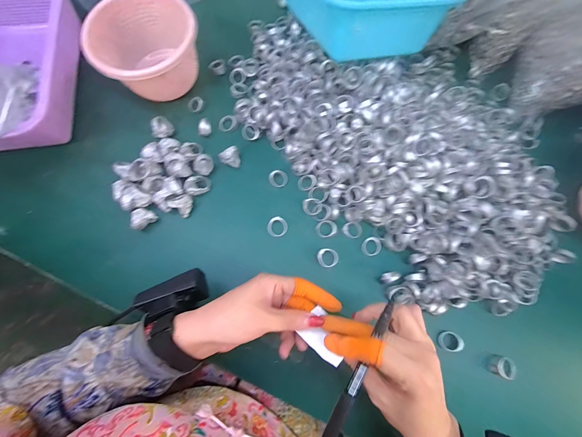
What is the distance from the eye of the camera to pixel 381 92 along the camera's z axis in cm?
36.7

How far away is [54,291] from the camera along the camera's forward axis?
1.089 metres

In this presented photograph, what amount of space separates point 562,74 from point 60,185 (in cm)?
75.6

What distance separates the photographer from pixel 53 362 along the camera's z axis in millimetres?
259

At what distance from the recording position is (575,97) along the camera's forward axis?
377 millimetres

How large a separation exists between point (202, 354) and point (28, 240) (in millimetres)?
340

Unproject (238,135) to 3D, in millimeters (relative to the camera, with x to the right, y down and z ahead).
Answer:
(-82, -130, 413)

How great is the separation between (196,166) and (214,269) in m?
0.154

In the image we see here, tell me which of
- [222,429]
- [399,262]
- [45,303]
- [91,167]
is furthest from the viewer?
[45,303]

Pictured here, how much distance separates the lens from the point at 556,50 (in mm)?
375

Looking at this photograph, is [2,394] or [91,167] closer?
[2,394]

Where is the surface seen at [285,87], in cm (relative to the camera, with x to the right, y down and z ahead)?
(-0.9, -20.4, 40.8)

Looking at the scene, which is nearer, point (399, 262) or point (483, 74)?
point (399, 262)

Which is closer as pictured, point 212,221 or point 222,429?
point 222,429

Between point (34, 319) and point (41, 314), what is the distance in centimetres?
3.1

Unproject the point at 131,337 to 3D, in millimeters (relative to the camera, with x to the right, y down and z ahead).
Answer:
(-155, 116, 254)

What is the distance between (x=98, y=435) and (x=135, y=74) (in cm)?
40.2

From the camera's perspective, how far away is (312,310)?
275mm

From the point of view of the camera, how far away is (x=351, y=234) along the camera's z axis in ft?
1.196

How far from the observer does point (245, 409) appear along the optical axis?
11.54 inches

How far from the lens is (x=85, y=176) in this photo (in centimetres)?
40.9

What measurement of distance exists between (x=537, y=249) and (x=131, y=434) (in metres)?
0.494

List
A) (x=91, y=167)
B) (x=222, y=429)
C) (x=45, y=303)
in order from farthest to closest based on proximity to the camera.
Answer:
(x=45, y=303)
(x=91, y=167)
(x=222, y=429)
